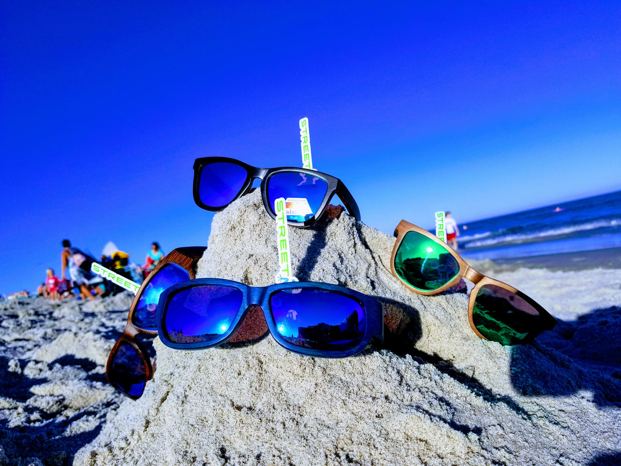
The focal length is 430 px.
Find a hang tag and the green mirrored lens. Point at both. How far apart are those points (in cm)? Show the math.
Hang tag: pixel (282, 243), depth ≈ 28.3 cm
Green mirrored lens: pixel (504, 316), depth ≈ 30.6 cm
Gap in the image plane ≈ 16.7 cm
Depth gap = 30.6 − 28.3 = 2.3 cm
Straight-line distance = √(gap in the image plane² + depth gap²) = √(16.7² + 2.3²) = 16.9 cm
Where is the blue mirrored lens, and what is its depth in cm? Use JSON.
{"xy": [318, 318], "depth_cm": 26.4}
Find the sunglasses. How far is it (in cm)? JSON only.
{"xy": [281, 312], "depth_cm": 26.9}
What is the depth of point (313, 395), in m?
0.254
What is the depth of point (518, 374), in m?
0.291
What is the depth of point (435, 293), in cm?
32.7
